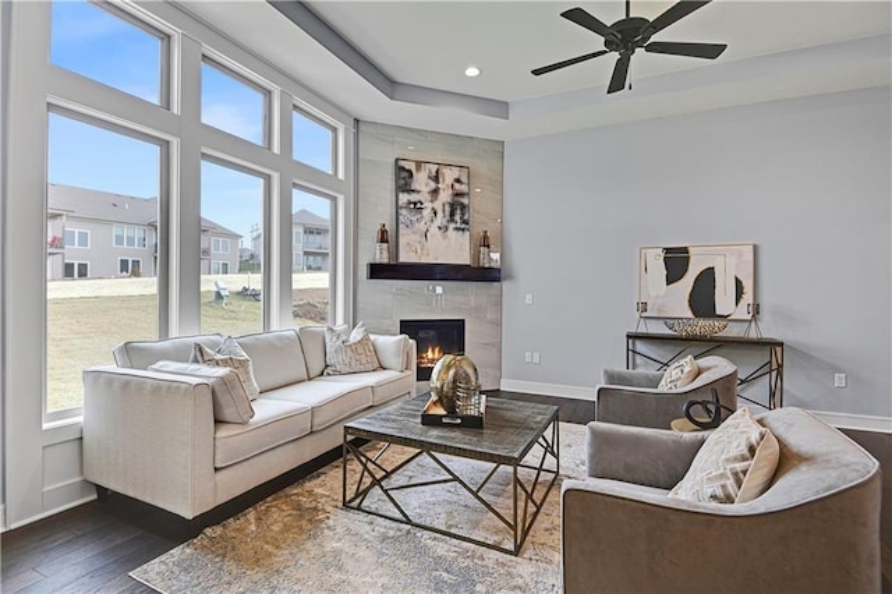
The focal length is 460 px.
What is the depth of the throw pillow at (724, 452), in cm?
134.4
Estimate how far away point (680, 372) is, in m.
2.96
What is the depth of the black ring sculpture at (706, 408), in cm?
199.4
